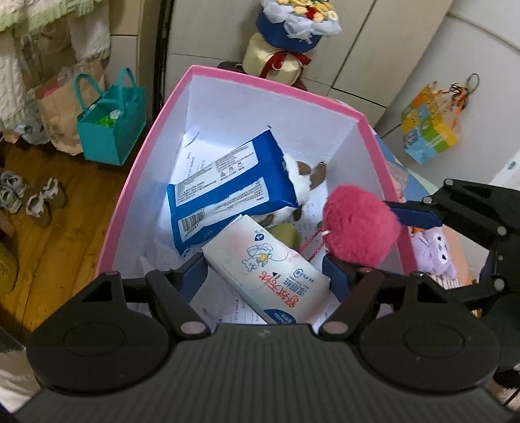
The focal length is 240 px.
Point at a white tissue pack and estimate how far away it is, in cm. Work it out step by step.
Location: (266, 277)
Endpoints: (245, 301), (289, 247)
Size in the image = √((289 − 245)² + (301 − 247)²) = 70 px
Real size ≈ 3.9 cm
Depth = focal length × real size / size in the image = 240 × 3.9 / 70 = 13.4 cm
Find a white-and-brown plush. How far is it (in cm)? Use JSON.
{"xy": [302, 175], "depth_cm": 23.5}
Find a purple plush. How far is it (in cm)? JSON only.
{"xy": [428, 250], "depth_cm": 28.9}
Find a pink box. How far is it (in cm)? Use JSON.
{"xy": [123, 198], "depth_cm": 11.7}
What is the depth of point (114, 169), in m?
0.98
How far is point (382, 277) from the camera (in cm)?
9.2
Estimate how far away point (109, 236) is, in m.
0.10
